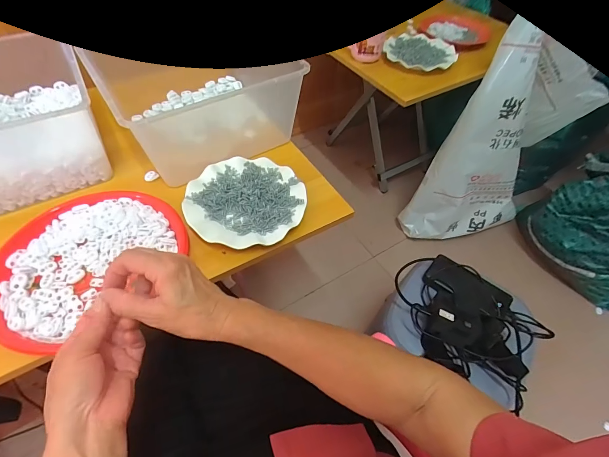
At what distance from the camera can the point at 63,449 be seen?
0.788 ft

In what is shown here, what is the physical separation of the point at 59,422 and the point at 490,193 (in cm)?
100.4

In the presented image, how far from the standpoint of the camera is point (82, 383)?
261 mm

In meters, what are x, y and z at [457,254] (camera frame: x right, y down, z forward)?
(0.509, 0.085, 1.066)

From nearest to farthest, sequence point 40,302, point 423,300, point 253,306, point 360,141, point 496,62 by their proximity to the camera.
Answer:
1. point 253,306
2. point 40,302
3. point 423,300
4. point 496,62
5. point 360,141

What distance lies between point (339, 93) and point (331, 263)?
0.63 meters

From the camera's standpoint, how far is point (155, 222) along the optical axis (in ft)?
1.53

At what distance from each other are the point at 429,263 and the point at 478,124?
0.37 m

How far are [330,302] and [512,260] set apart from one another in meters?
0.61

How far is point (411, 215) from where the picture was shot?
3.304 feet

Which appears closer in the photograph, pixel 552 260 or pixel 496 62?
pixel 496 62

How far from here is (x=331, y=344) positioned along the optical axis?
0.32m

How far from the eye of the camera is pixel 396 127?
112.6 cm

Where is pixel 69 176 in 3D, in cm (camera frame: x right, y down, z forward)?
(-36.3, -8.0, 49.6)

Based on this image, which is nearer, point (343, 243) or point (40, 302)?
point (40, 302)

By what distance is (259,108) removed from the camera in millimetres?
633

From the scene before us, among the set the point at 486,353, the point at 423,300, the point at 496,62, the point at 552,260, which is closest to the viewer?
the point at 486,353

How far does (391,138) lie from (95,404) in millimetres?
1116

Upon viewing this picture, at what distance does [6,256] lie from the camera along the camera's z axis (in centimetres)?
41.9

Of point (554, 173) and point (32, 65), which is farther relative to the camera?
point (554, 173)

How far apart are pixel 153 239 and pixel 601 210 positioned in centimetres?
99.8

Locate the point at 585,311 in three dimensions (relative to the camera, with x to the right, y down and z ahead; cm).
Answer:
(86.1, 25.6, 98.2)

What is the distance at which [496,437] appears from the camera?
22.3 centimetres
